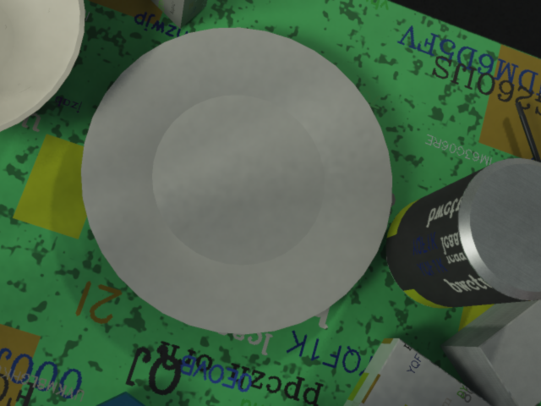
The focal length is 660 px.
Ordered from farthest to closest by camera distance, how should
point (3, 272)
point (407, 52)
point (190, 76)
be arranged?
point (407, 52) → point (190, 76) → point (3, 272)

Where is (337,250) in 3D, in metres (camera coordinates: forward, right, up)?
(0.418, 0.043, -0.030)

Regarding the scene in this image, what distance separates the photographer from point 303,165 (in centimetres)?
43.3

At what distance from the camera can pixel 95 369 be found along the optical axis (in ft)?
1.269

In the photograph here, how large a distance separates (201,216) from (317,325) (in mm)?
101

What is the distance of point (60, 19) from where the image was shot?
1.326 ft

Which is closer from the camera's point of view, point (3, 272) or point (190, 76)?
point (3, 272)

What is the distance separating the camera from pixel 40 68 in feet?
1.322

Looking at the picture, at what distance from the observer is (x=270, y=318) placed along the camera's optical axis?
1.309 ft

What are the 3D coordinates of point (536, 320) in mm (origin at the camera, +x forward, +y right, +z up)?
(392, 157, -70)

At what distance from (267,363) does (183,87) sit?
0.182m

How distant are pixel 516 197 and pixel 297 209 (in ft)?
0.457

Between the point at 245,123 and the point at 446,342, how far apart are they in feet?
0.632

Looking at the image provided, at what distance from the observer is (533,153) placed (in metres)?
0.463

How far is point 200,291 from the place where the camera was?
0.397 m

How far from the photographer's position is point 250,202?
1.381ft

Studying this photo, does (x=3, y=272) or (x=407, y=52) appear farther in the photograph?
(x=407, y=52)

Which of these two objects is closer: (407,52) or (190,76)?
(190,76)

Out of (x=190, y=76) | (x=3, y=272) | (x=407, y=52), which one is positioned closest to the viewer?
(x=3, y=272)

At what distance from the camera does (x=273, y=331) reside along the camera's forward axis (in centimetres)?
39.7

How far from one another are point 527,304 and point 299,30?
232 mm

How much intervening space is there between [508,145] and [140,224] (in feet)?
0.863

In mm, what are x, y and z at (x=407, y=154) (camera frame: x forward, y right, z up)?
(453, 94, 33)
